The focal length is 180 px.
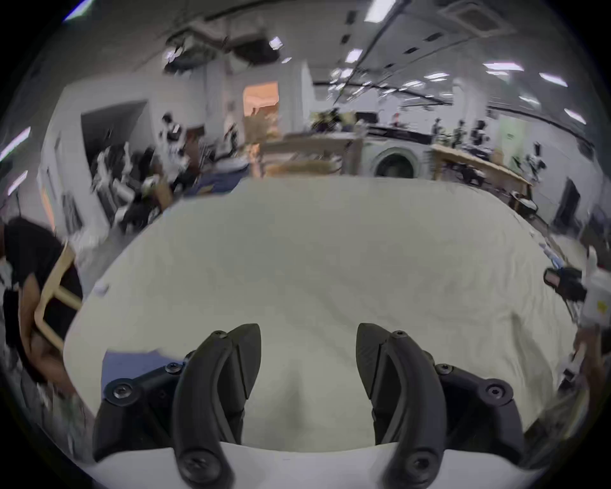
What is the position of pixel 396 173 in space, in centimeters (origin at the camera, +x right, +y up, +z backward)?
(74.5, 58.6, -129.6)

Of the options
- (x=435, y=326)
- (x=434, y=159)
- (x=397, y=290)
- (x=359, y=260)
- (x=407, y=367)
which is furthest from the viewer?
(x=434, y=159)

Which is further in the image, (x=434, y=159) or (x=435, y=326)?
(x=434, y=159)

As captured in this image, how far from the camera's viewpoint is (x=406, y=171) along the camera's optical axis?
1272 mm

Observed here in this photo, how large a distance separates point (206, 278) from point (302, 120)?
6.230m

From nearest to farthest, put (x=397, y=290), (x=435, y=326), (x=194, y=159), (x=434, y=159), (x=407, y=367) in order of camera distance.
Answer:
(x=407, y=367)
(x=435, y=326)
(x=397, y=290)
(x=434, y=159)
(x=194, y=159)

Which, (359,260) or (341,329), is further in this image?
(359,260)

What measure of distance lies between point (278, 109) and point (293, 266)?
6.287 m

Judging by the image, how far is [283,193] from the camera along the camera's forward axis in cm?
71.5

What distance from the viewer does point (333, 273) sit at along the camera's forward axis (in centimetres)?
35.4

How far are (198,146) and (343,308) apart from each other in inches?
183.08

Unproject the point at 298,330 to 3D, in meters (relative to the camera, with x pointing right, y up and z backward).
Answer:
(-0.012, -0.133, -0.262)

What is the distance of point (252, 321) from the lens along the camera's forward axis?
0.275m

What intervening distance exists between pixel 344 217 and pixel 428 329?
1.249 ft

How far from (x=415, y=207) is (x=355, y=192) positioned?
248 millimetres

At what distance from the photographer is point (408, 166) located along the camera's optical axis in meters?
1.241

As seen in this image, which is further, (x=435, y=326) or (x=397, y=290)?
(x=397, y=290)

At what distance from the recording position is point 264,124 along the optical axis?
123.2cm

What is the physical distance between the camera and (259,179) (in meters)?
0.910

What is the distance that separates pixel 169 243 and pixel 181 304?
269mm

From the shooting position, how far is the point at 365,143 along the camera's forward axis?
114.9 centimetres

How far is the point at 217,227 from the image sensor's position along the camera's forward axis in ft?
1.675

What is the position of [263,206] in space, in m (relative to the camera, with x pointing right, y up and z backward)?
(-0.146, 0.135, -0.613)
